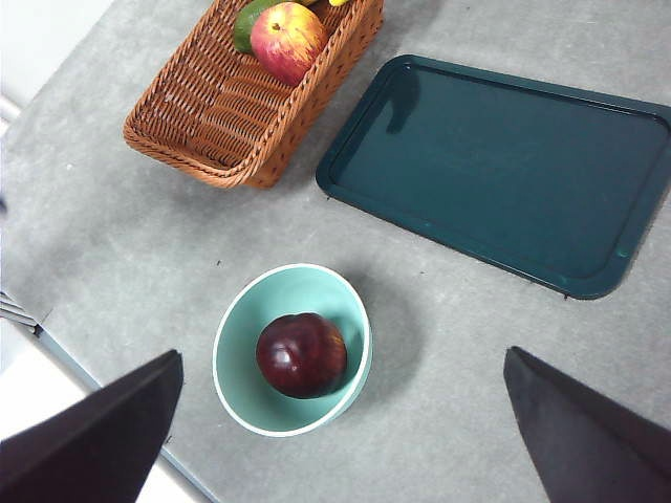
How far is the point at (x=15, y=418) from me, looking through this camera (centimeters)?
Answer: 46 cm.
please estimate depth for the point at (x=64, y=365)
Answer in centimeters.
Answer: Somewhere near 48 cm.
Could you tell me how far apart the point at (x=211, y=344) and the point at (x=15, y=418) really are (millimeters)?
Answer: approx 224 mm
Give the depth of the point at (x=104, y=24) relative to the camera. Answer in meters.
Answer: I'd say 0.73 m.
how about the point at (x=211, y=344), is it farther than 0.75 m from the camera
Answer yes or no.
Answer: no
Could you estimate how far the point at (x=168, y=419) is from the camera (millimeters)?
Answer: It's roughly 114 mm from the lens.
